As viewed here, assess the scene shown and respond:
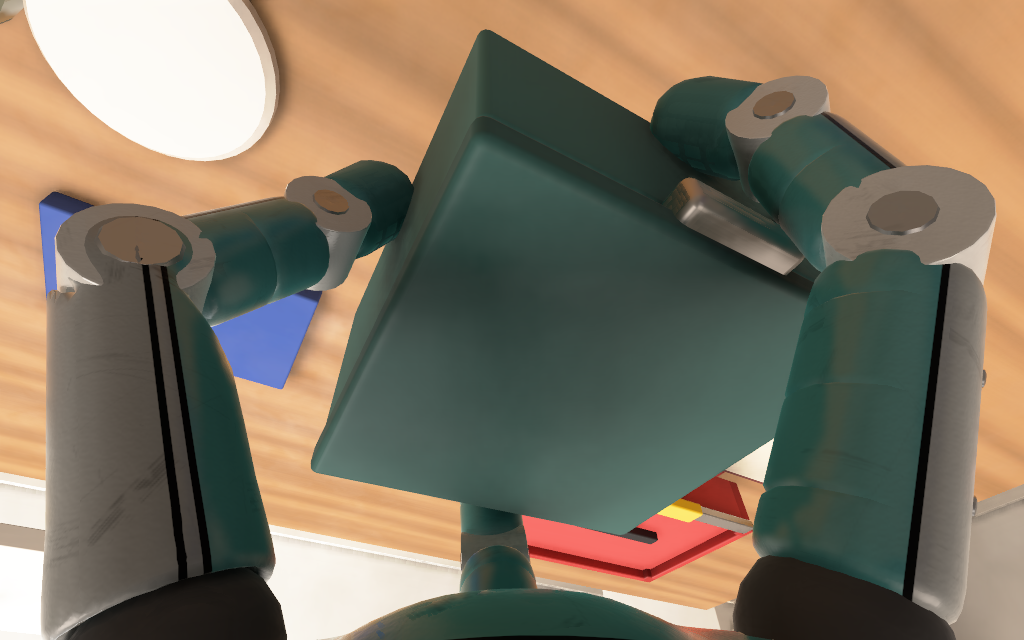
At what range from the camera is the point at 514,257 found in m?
0.076

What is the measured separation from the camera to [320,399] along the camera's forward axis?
44.4cm

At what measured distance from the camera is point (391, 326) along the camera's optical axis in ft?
0.281

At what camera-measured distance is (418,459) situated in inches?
4.54

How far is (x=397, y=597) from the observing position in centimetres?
224.7

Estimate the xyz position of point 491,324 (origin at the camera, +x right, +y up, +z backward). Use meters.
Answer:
(-0.003, -0.001, -0.086)

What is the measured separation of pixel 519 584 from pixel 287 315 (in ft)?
0.956

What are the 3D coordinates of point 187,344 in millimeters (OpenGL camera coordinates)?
(-40, -3, -62)

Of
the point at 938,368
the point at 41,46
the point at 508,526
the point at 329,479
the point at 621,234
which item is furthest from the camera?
the point at 329,479

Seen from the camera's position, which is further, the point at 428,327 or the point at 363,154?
the point at 363,154

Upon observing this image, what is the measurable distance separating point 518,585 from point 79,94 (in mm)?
308

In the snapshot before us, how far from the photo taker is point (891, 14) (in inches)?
9.58

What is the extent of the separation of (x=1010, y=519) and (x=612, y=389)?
9.572 ft

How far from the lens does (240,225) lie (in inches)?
3.14

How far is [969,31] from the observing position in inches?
9.81

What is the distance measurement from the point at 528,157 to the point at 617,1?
219mm

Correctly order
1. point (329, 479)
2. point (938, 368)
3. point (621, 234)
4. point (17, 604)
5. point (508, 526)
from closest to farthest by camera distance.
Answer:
point (938, 368)
point (621, 234)
point (508, 526)
point (329, 479)
point (17, 604)

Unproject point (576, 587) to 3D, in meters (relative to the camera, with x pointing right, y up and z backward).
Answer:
(0.345, -1.431, -2.709)

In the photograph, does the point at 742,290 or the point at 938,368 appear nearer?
the point at 938,368

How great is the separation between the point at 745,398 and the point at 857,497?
0.056 meters

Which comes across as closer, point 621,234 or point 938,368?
point 938,368

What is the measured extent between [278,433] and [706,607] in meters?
0.772

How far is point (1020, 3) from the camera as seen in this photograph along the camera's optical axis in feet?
0.791
